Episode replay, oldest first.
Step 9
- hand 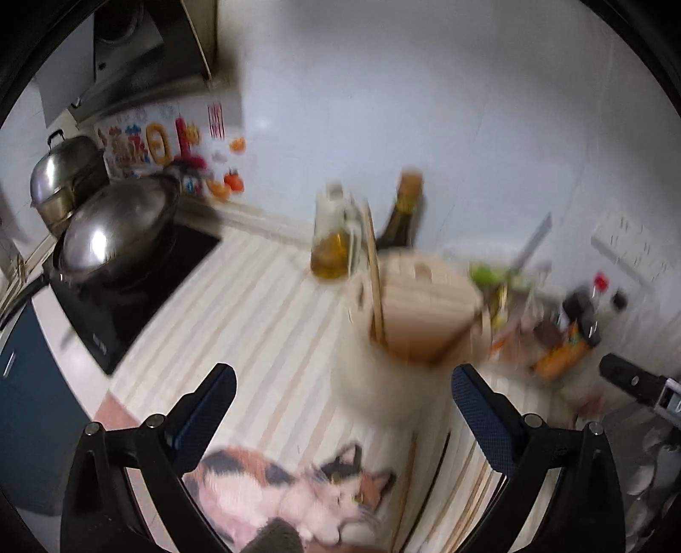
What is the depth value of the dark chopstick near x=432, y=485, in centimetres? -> roughly 27.9cm
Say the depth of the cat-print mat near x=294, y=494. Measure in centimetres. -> roughly 26.1cm
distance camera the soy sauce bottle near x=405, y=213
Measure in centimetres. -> roughly 35.5cm
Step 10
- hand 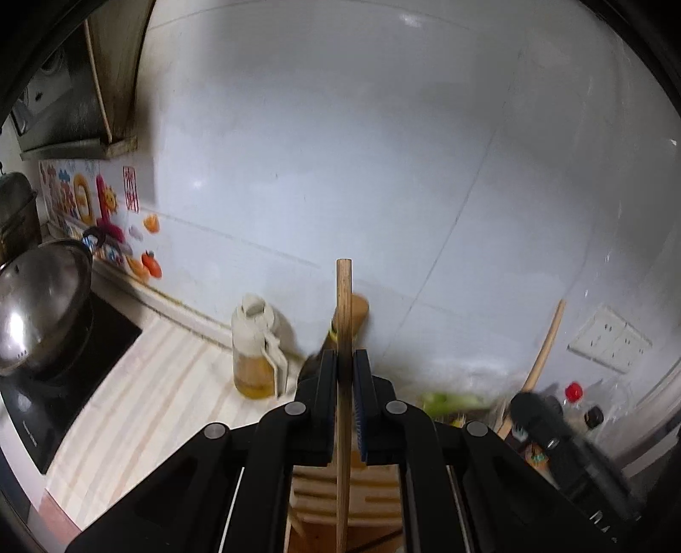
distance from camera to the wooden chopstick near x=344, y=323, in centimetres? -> roughly 12.7cm
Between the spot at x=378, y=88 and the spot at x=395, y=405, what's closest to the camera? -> the spot at x=395, y=405
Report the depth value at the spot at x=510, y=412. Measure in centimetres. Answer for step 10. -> roughly 10.7cm
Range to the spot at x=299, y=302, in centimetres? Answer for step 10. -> roughly 34.1cm
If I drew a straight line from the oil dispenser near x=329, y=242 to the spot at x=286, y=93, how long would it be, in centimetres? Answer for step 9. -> roughly 26.6cm
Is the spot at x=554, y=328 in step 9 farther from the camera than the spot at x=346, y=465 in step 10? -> yes
